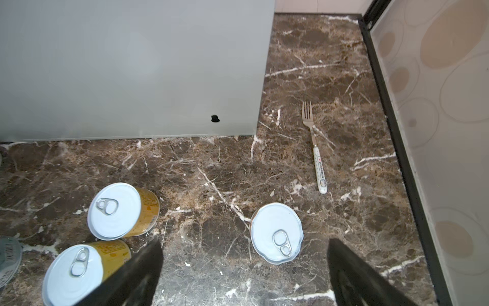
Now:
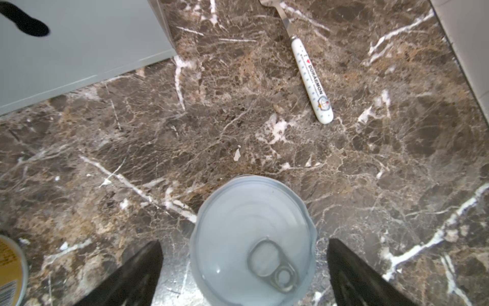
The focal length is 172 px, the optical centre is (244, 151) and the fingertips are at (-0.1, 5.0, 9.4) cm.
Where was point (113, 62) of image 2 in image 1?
[227, 130]
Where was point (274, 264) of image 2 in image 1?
[283, 241]
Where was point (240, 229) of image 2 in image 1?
[272, 222]
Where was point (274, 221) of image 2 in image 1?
[287, 223]
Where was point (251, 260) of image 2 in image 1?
[274, 236]
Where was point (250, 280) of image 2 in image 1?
[272, 244]
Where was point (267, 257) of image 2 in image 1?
[281, 237]
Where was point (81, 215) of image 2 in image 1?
[190, 196]
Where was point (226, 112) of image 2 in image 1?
[272, 170]
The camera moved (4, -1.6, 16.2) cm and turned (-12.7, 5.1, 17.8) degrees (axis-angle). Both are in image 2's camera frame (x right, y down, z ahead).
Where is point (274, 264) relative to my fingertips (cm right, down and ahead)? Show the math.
In image 1: (283, 241)
Lens distortion: small
Corrected for the turn = (283, 241) rotated by (12.7, -5.1, -17.8) degrees = (283, 184)
Parallax in y = 184 - 264 = -80 px
Pixels from centre = 184 - 151 = 33 px
Depth = (focal length * move down - pixels from centre * move ahead) / parallax = (172 * (-1.6) - 33 * 16.2) / (-80) = (-275.2 - 534.6) / (-80) = -809.8 / (-80) = 10.1 cm
Right of the camera ~ 1.8 cm
Down from the camera ~ 6.3 cm
From the fingertips = (right, down, depth) - fingertips = (1.8, 6.3, 10.1) - (-0.1, 5.0, 9.4) = (1.9, 1.3, 0.7) cm
Would closing now pinch that exact spot? maybe
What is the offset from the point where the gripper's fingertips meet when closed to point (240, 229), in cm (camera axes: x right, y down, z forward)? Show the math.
In image 1: (272, 222)
Lens distortion: small, but non-square pixels can throw off triangulation
Estimated depth ~ 10.0 cm
Right of the camera ~ -0.2 cm
Down from the camera ~ 4.3 cm
From the fingertips = (right, down, depth) - fingertips = (-0.2, 4.3, 10.0) - (-0.1, 5.0, 9.4) = (-0.1, -0.7, 0.6) cm
Would closing now pinch that exact spot? maybe
